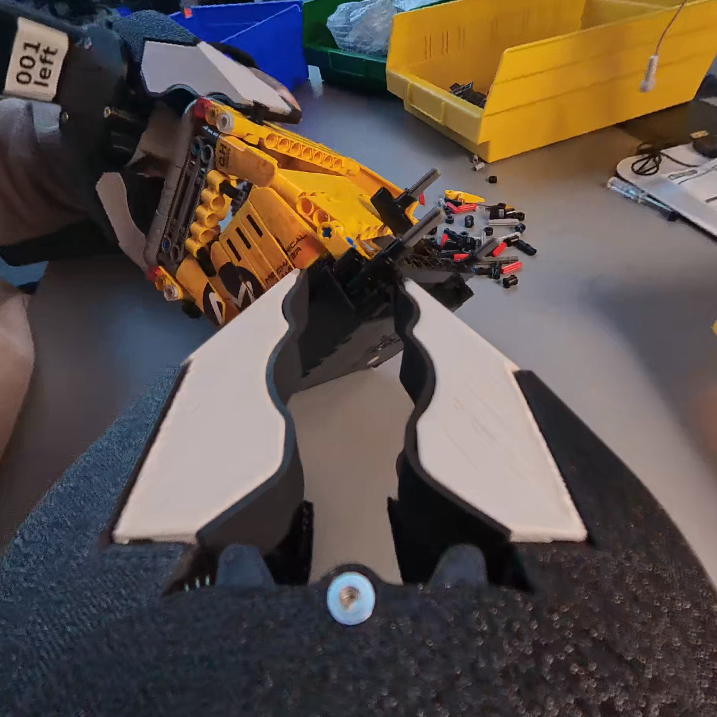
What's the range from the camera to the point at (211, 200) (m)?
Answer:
around 0.172 m
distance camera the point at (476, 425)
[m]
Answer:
around 0.082 m
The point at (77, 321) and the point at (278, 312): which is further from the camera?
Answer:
the point at (77, 321)
